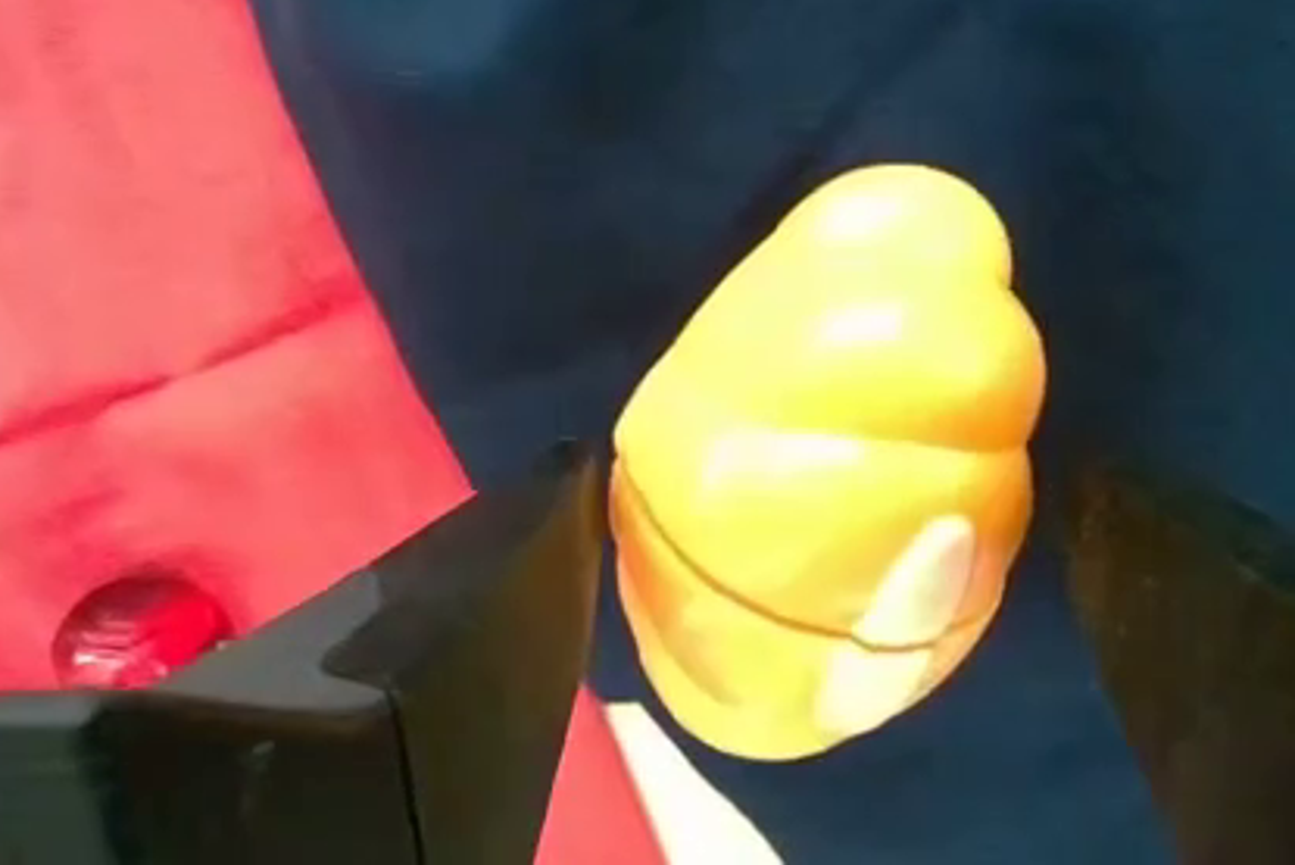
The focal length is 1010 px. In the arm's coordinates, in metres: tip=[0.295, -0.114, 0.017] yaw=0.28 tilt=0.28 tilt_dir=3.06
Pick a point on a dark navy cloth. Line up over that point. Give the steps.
Dark navy cloth: at (1290, 113)
Spot straight below the gripper: (845, 474)
Offset right in the image ≈ 0.044 m
Offset up in the image ≈ 0.038 m
Image right, in the arm's axes = (cos(yaw), sin(yaw)) = (cos(0.28), sin(0.28)) = (0.961, 0.276)
Image up, in the arm's axes = (-sin(yaw), cos(yaw)) = (-0.276, 0.961)
Move = offset right × image right + offset up × image up = 0.044 × (0.961, 0.276) + 0.038 × (-0.276, 0.961) = (0.032, 0.049) m
Target = tip + move = (0.295, -0.114) + (0.032, 0.049) = (0.327, -0.065) m
Distance to move = √(0.032² + 0.049²) = 0.059 m
Lined up before moving (within 0.02 m)? 0.059 ≥ 0.02, so no
